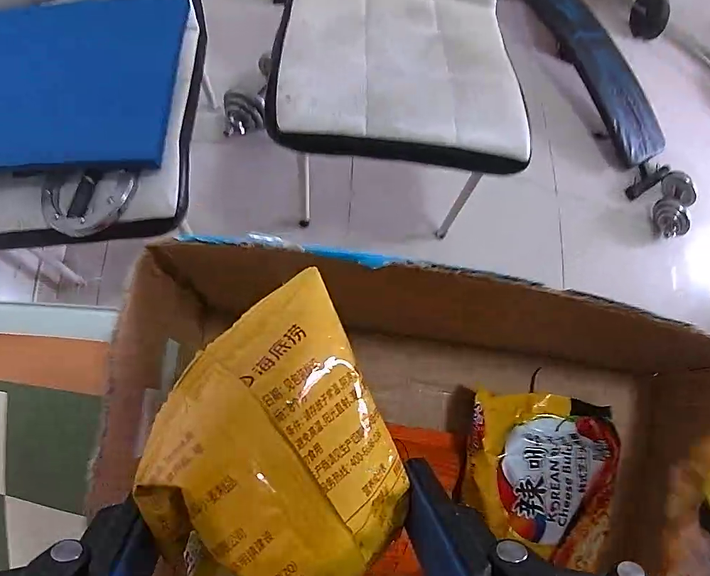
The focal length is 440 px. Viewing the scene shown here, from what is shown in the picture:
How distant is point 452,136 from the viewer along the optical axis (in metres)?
0.66

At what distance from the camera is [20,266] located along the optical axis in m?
0.75

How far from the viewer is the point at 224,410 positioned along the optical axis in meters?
0.08

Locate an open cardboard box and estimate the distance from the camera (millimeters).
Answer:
[423, 287], 165 millimeters

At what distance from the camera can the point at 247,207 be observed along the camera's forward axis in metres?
1.03

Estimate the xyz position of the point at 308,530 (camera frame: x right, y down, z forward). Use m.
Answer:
(-0.008, 0.050, 0.079)

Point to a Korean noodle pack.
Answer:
[544,479]

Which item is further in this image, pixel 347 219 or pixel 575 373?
pixel 347 219

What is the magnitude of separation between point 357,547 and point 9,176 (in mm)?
790

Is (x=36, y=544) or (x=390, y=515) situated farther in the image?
(x=36, y=544)

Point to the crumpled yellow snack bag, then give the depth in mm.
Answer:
(266,436), 81 mm

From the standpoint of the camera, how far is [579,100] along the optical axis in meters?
1.31

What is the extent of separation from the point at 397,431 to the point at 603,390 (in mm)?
154

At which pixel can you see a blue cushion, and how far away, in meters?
[53,88], 0.492 meters

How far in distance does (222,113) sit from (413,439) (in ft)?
3.55

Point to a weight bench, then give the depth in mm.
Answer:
(586, 60), 1143 mm

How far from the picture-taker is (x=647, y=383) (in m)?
0.27

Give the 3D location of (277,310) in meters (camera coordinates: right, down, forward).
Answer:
(-0.017, 0.005, 0.092)

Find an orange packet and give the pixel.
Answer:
(423,450)

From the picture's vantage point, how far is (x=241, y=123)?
1.05 metres

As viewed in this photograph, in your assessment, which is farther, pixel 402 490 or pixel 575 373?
pixel 575 373

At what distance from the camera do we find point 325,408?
89 millimetres

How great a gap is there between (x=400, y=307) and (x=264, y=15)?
1.41 meters
